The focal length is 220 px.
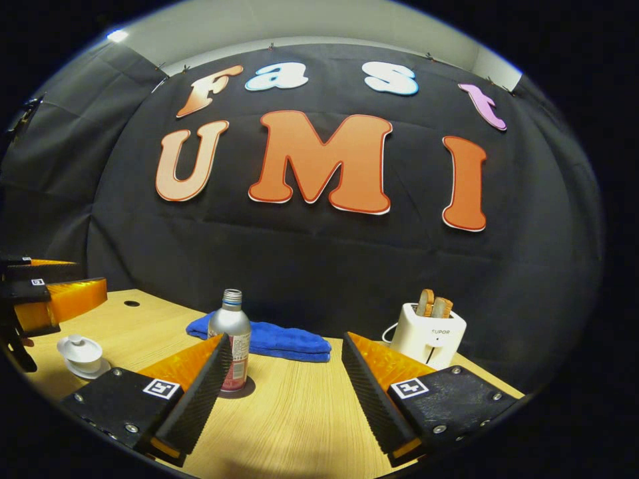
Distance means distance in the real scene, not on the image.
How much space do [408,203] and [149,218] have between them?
28.78 inches

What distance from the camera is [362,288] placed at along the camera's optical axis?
0.472 m

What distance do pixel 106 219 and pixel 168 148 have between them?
399 millimetres

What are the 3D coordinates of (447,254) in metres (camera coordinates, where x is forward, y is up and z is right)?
(0.436, -0.036, 0.304)

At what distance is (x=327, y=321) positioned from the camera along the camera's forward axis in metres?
0.484

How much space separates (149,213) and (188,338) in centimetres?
45.8

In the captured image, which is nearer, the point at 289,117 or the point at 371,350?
the point at 371,350

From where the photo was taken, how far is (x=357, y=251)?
467 mm

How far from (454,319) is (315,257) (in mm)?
326

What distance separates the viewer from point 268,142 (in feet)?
1.583

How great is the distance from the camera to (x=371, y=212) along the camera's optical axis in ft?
1.487

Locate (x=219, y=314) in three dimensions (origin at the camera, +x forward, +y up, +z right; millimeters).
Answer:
(225, -105, -120)

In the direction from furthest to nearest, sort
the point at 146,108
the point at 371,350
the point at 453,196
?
the point at 146,108 > the point at 453,196 > the point at 371,350

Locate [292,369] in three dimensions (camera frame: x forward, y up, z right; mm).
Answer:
(322, -271, -39)

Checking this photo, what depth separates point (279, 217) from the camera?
18.81 inches

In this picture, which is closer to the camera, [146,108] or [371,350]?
[371,350]

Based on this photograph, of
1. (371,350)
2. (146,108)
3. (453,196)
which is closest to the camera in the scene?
(371,350)

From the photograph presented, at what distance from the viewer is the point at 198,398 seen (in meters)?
0.057

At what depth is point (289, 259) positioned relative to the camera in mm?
480

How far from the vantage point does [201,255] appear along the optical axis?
50.2 centimetres

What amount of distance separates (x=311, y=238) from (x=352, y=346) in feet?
1.196

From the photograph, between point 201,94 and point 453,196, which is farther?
point 201,94

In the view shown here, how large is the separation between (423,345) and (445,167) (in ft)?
1.453
